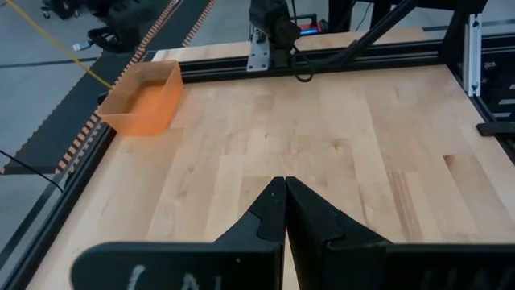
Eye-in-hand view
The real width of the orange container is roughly 20.5 cm.
